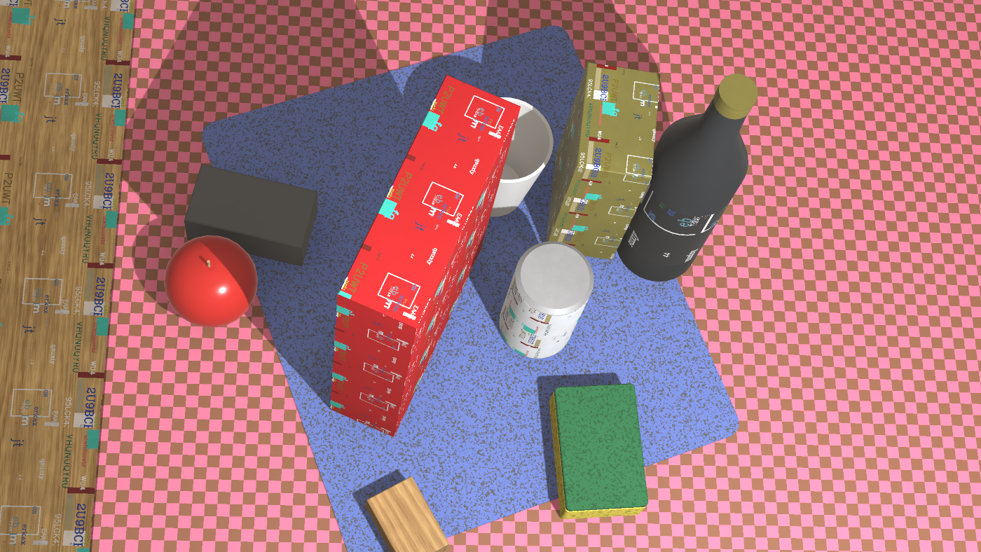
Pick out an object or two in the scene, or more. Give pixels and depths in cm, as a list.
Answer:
- block (406,520): 134.5 cm
- sponge (598,451): 137.3 cm

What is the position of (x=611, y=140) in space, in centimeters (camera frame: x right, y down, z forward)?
(9.9, -11.1, 132.1)

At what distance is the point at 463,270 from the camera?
1.358 metres

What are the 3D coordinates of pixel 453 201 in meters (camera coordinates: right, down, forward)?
(-0.027, -0.054, 1.169)

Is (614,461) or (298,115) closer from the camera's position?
(614,461)

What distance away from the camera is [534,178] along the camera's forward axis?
1.405 m

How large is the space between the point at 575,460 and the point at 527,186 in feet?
0.799

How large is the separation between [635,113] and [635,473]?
0.999 ft

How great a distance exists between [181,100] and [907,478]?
2.440ft

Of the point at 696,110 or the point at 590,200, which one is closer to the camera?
the point at 590,200

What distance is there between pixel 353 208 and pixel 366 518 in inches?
11.30

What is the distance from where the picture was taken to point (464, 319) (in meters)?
1.443

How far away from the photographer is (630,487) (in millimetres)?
1365

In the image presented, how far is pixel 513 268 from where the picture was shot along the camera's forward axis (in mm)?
1466

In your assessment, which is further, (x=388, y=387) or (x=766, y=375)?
(x=766, y=375)

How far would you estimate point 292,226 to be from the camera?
4.618ft

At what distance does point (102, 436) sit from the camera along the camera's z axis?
137.0 cm

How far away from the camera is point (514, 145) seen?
146.8 cm
